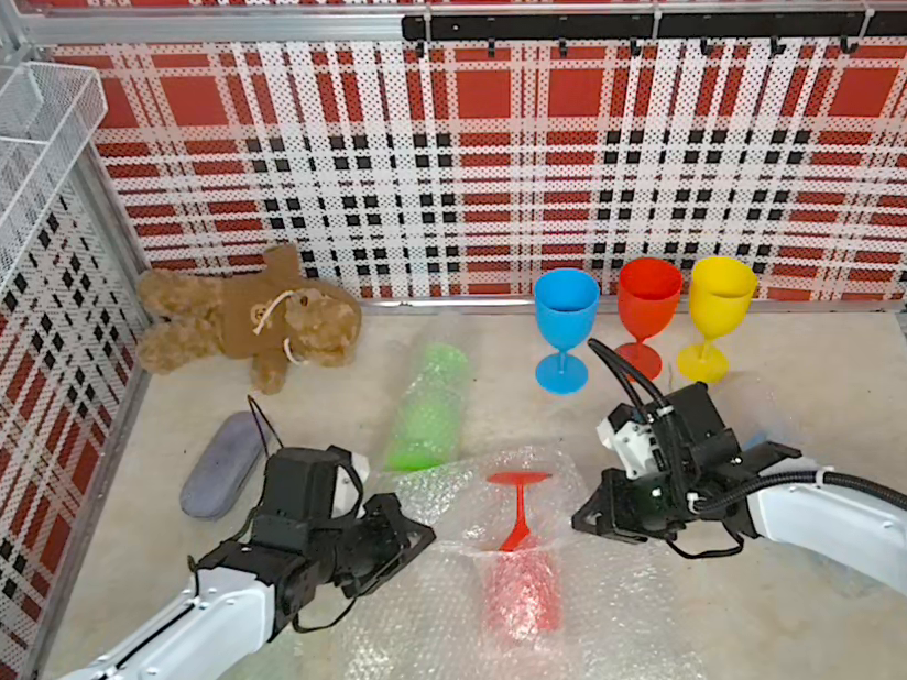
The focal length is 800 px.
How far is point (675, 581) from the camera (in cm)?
90.2
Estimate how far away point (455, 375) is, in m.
1.073
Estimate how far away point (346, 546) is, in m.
0.753
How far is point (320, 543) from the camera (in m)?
0.735
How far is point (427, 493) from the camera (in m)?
0.889
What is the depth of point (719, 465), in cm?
70.1
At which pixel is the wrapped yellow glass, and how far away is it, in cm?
(717, 311), 105.3 cm
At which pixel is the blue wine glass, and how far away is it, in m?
(561, 373), 1.146 m
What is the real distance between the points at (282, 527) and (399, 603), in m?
0.238
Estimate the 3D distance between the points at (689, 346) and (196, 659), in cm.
83.8
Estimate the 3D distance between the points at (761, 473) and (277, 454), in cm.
41.6
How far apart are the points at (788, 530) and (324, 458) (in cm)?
40.0
